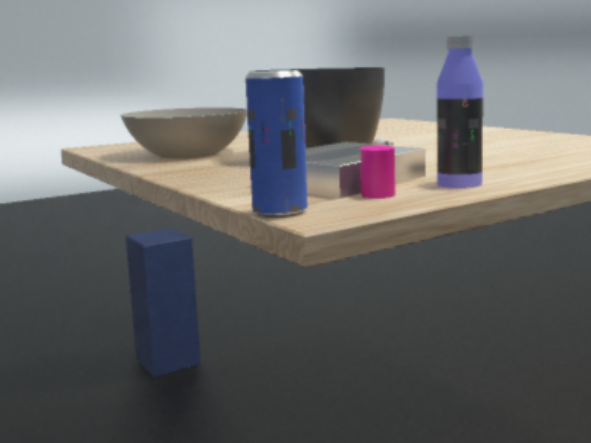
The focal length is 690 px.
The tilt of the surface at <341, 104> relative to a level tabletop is 81°.
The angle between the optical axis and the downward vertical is 77°.
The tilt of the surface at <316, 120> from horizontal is 78°.
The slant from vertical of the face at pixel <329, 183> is 0°.
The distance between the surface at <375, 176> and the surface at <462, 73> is 5.9 inches.
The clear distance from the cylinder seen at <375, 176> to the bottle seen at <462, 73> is 2.6 inches.
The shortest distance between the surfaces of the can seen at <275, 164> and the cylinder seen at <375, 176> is 3.0 inches.
